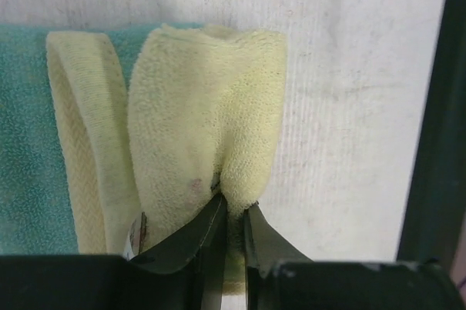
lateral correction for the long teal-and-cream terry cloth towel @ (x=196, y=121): left
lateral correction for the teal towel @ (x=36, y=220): left
